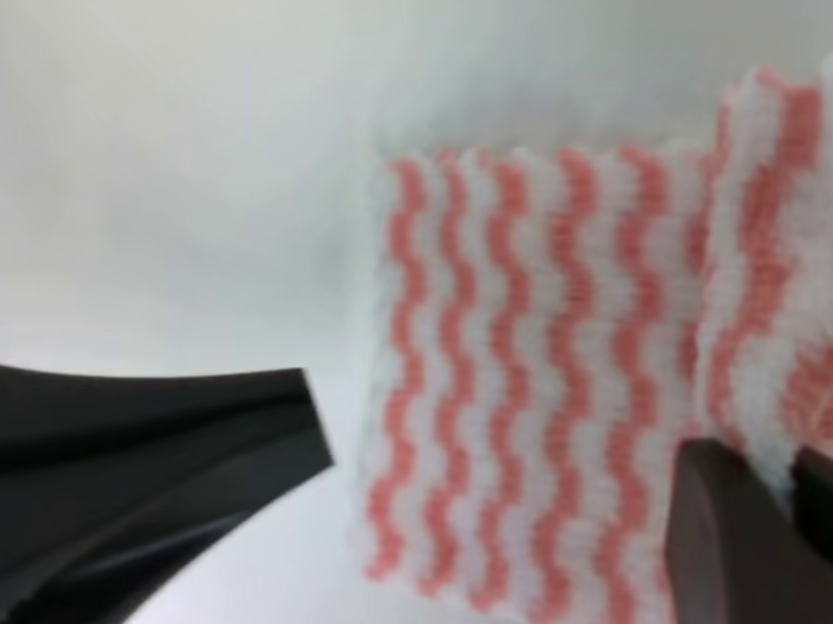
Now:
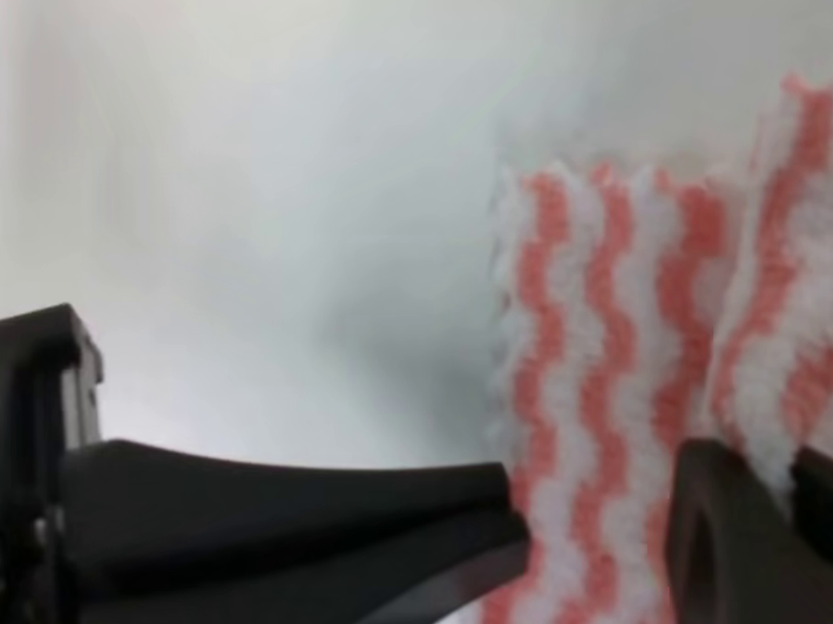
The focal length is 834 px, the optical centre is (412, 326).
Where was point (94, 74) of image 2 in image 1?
[50, 77]
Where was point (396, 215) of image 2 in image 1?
[302, 190]
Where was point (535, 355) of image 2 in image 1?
[409, 298]
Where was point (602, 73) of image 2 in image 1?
[454, 74]
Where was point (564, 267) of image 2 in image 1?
[428, 227]
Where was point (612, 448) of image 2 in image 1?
[466, 368]
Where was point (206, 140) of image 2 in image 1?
[147, 132]
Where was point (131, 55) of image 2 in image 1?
[82, 60]
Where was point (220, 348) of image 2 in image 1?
[160, 308]
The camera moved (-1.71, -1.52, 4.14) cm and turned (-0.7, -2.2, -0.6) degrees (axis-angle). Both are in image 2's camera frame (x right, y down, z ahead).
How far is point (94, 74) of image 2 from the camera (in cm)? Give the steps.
Match in image 1: (50, 77)
Lens distortion: small
With the camera's turn undone = (50, 77) rotated by (0.7, 2.2, 0.6) degrees = (89, 66)
Parallax in y = 66 − 74 = -8 px, too small to triangulate
Depth ≈ 23.8 cm
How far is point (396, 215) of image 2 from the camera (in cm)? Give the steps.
Match in image 1: (302, 190)
Lens distortion: small
With the camera's turn undone = (302, 190) rotated by (0.7, 2.2, 0.6) degrees = (336, 179)
Parallax in x = 336 − 396 = -60 px
Pixels from centre = 336 − 412 = -76 px
Depth = (focal length × move right − pixels from centre × move ahead) / parallax = (834 × (-1.71) − (-76) × 4.14) / (-60) = (-1426.14 − (-314.64)) / (-60) = -1111.5 / (-60) = 18.5 cm
